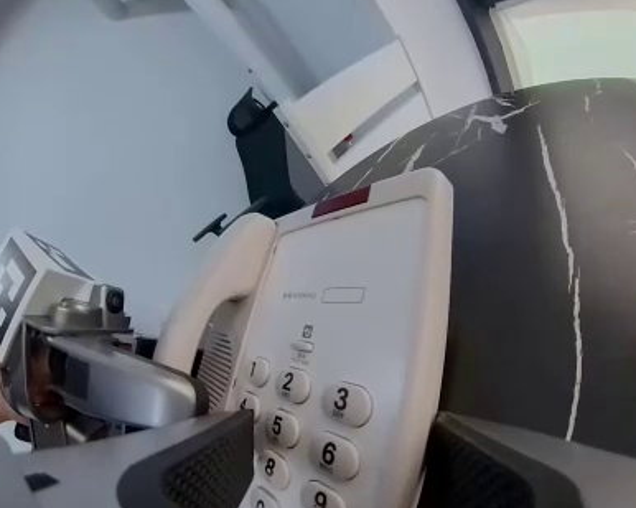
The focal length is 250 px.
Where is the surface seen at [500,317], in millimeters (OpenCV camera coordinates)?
(92, 29, 104)

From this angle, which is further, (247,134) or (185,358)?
(247,134)

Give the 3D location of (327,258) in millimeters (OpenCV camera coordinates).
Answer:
(4, 2, 120)

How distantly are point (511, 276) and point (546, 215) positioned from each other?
0.056 metres

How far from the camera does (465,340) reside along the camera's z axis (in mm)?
107

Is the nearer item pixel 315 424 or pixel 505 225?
pixel 315 424

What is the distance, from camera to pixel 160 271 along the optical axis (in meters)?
1.545

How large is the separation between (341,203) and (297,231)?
0.107 ft

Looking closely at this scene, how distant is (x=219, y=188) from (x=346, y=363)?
161.4 cm

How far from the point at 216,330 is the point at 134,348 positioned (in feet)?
0.241

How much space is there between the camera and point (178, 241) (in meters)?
1.534

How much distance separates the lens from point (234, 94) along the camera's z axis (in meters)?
1.353

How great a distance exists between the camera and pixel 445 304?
0.078m

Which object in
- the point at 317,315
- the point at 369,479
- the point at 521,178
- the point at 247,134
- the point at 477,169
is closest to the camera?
the point at 369,479

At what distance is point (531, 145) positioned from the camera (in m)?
0.177

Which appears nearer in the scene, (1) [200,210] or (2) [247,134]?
(2) [247,134]

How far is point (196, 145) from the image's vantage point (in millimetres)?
1392

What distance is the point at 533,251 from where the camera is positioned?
0.378 feet

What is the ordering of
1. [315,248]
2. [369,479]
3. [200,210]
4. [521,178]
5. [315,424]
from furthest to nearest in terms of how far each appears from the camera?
[200,210]
[521,178]
[315,248]
[315,424]
[369,479]

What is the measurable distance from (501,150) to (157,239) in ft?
5.742

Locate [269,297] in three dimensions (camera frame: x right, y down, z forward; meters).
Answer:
(-0.027, 0.024, 0.137)

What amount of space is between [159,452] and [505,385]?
5.00 inches

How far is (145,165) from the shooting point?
4.401 ft
